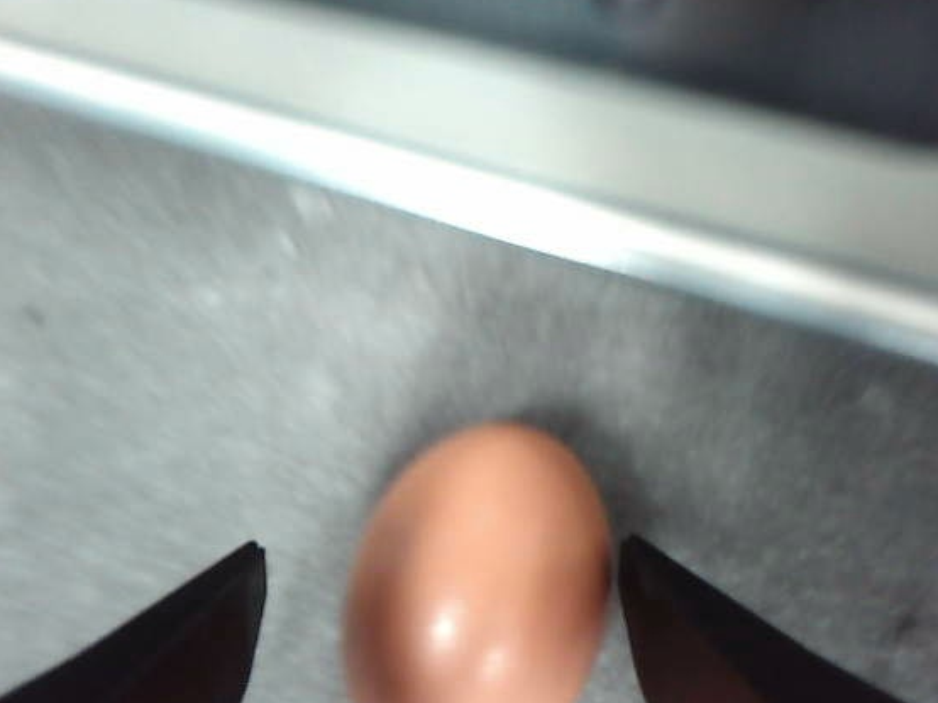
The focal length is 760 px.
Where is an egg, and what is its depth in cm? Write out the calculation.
Pixel: (483, 576)
Edges: (353, 574), (601, 636)
Apparent size = sqrt((601 - 353)^2 + (636 - 574)^2) = 256 px
True size: about 4.1 cm
Depth = focal length * true size / apparent size = 760 * 4.1 / 256 = 12.2 cm
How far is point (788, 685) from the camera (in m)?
0.08
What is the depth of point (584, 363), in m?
0.16
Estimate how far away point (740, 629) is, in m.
0.09
